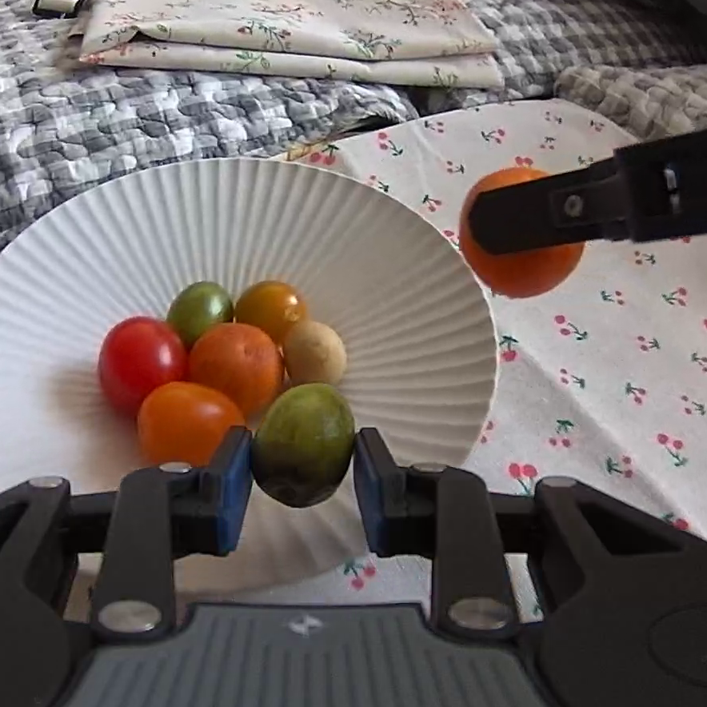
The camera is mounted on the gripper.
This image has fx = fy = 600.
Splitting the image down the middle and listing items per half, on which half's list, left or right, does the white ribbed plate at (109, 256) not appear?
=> Right
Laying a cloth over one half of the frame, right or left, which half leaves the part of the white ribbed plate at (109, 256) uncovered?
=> Right
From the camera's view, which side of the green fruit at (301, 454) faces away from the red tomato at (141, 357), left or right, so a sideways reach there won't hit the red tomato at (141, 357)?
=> Right
